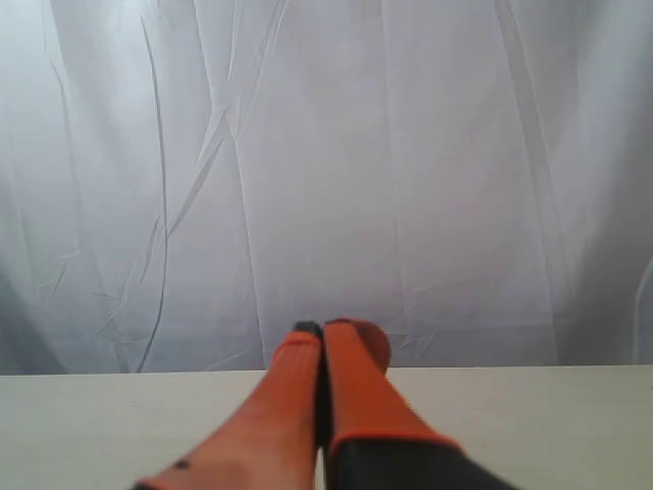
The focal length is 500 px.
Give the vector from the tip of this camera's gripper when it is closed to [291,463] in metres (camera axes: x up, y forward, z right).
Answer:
(0.002, -0.057, -0.004)

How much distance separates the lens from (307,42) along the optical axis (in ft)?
2.479

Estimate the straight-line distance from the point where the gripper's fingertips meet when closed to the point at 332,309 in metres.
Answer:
0.732

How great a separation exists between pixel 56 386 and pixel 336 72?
62.3 cm

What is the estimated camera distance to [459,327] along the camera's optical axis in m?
0.806

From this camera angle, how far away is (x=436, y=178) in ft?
2.509

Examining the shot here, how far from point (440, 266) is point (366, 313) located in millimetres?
144

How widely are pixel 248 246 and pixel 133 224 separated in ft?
0.688

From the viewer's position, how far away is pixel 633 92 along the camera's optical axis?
69.5 cm

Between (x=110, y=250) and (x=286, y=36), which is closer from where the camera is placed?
(x=286, y=36)

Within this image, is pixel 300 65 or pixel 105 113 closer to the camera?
pixel 300 65

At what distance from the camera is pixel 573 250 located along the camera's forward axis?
0.756m

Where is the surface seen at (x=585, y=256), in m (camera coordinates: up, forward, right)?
(-0.048, 0.756, 0.387)

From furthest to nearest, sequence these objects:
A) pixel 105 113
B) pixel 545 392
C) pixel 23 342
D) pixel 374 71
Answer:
pixel 23 342
pixel 105 113
pixel 374 71
pixel 545 392

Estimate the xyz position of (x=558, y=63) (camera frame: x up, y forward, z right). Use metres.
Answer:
(0.222, 0.703, 0.323)

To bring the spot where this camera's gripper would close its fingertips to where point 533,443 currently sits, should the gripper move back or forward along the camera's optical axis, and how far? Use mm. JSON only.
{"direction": "forward", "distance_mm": 399}

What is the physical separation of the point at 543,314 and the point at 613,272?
0.388 feet

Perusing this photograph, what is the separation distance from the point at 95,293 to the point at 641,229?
904mm

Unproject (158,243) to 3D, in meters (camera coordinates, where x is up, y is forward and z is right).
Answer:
(-0.033, 0.880, -0.290)

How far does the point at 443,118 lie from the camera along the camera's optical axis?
74.5cm

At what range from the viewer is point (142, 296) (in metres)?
0.910

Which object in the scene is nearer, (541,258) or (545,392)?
(545,392)

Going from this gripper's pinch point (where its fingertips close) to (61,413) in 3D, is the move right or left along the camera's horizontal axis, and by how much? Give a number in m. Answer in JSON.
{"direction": "left", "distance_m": 0.344}

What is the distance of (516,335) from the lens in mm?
794

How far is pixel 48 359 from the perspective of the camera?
970 millimetres

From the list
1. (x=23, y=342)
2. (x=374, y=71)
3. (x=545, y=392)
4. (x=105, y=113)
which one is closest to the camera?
(x=545, y=392)

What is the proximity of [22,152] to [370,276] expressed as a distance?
0.633 metres
